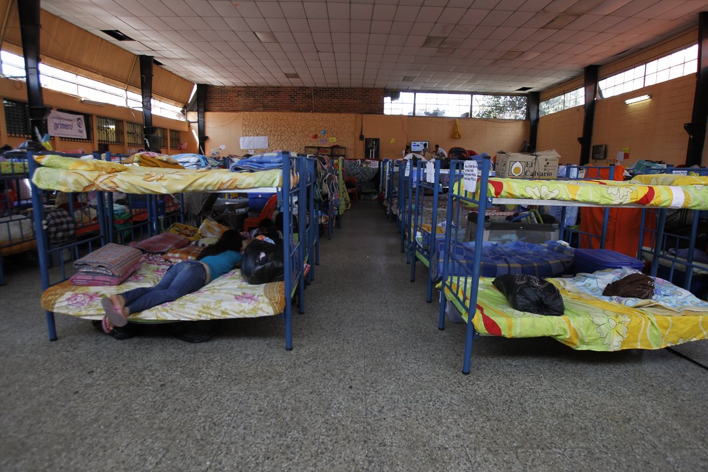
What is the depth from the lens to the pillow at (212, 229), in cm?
451.2
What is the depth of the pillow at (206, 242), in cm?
410.5
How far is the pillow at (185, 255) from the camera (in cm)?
360.5
